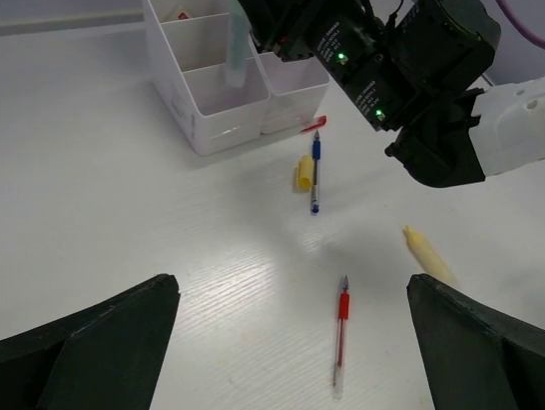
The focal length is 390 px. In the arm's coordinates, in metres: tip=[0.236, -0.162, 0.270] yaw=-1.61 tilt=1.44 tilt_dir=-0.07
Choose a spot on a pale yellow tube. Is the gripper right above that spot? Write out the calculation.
Pale yellow tube: at (422, 250)
Where the gripper would land: (228, 395)
Error right in the picture ≈ 0.226 m
Error up in the picture ≈ 0.181 m
Picture right, in the arm's axes = (cos(yaw), sin(yaw)) = (cos(-1.61), sin(-1.61)) = (-0.039, -0.999)
Picture up, in the arm's axes = (-sin(yaw), cos(yaw)) = (0.999, -0.039)
Move = error right × picture right + error up × picture up = 0.226 × (-0.039, -0.999) + 0.181 × (0.999, -0.039) = (0.172, -0.233) m
Goal = tip + move = (0.236, -0.162) + (0.172, -0.233) = (0.408, -0.395) m
Distance to move = √(0.172² + (-0.233)²) = 0.290 m
Lined up (within 0.02 m)? 0.290 ≥ 0.02, so no
